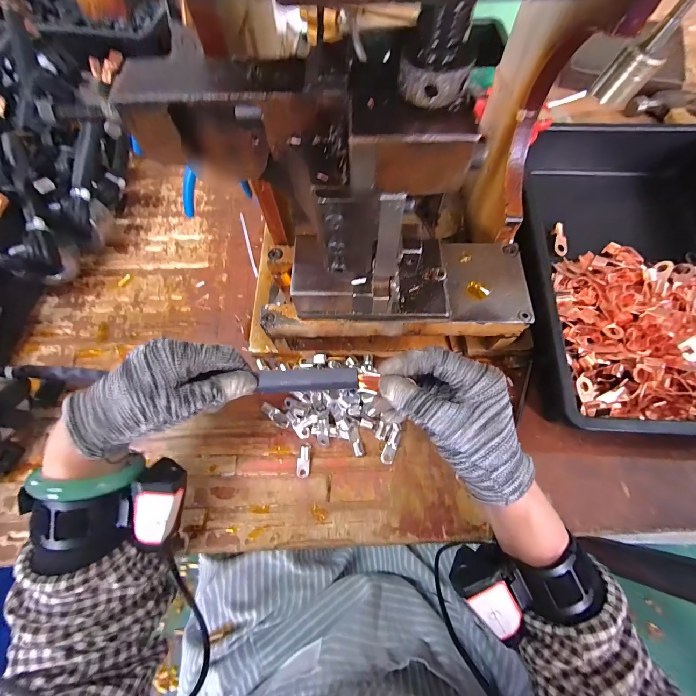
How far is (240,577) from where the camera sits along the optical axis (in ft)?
1.213

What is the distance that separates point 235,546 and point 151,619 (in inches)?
3.10

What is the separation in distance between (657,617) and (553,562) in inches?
38.04

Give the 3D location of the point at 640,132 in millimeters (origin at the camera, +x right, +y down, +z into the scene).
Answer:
(400, -294, 442)

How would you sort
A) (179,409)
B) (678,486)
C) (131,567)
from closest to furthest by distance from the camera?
1. (179,409)
2. (131,567)
3. (678,486)

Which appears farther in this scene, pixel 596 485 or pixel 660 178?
pixel 660 178

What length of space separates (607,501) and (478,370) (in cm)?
20.4

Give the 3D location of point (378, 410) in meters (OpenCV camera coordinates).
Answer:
(0.024, 0.049, 0.255)

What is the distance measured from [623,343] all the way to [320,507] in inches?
13.53

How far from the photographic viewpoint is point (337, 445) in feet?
1.074

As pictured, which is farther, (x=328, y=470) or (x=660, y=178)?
(x=660, y=178)

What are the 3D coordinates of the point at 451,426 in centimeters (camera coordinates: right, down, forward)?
(6.9, 5.2, 21.6)

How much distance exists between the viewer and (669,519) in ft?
0.942

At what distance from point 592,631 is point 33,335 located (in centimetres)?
60.4

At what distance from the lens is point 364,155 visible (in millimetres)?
142

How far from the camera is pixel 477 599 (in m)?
0.228

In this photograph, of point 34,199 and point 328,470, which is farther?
point 34,199

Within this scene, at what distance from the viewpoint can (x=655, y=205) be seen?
1.419ft

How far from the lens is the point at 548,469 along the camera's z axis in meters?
0.310

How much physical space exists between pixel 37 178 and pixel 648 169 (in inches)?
30.31

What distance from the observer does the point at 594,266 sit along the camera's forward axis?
1.233 ft

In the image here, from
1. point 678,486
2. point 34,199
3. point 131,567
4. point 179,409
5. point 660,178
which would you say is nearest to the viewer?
point 179,409

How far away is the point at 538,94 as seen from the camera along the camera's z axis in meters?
0.256
